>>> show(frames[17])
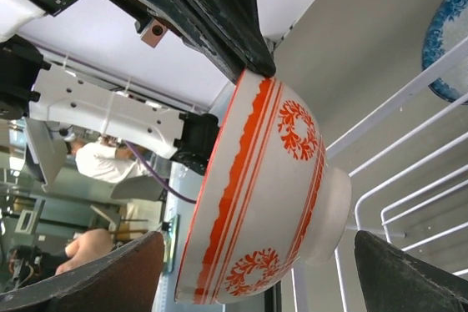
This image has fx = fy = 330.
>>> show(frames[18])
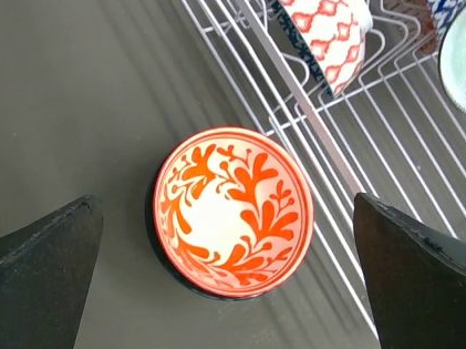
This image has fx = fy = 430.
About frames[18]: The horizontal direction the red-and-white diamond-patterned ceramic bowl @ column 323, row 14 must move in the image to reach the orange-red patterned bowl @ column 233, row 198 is left.
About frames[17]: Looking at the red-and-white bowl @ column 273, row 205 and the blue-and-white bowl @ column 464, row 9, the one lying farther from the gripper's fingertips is the blue-and-white bowl.
